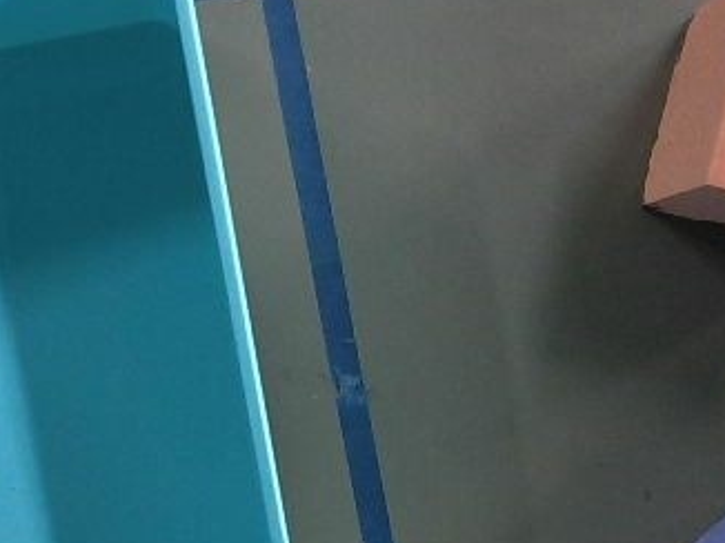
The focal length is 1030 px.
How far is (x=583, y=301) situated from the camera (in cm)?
33.8

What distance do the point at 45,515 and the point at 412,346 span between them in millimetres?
132

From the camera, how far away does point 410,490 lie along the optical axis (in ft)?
1.098

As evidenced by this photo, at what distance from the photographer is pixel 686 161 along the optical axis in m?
0.305

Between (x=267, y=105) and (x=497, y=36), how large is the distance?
7.5cm

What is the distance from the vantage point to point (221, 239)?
0.768 feet

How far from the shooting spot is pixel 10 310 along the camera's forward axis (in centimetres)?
32.9

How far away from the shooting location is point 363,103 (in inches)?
13.23

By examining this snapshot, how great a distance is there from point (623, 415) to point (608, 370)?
0.050ft

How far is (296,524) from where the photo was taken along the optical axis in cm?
33.3

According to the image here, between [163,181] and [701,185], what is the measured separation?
0.526ft

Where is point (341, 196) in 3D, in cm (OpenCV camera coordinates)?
(-0.7, -2.4, 33.5)

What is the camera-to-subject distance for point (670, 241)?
340 millimetres

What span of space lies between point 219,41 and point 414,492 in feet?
0.518

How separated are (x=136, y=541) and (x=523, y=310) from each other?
5.78 inches

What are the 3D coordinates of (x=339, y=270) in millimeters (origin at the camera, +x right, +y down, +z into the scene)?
(-8, 0, 335)

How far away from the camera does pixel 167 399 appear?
331mm

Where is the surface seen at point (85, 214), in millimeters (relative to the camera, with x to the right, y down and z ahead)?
(-89, -18, 330)
